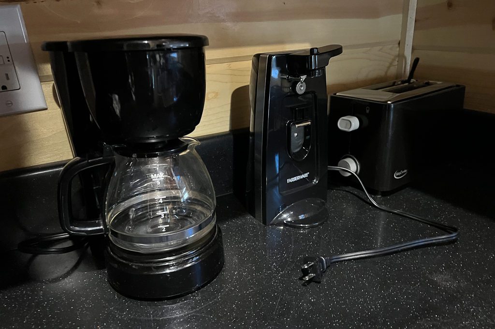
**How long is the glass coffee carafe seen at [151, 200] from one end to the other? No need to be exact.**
0.17 m

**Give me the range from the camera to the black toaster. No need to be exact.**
0.72 m

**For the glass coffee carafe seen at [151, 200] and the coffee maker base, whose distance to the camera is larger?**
the glass coffee carafe

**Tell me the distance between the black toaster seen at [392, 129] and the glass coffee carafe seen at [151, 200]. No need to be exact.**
0.32 m

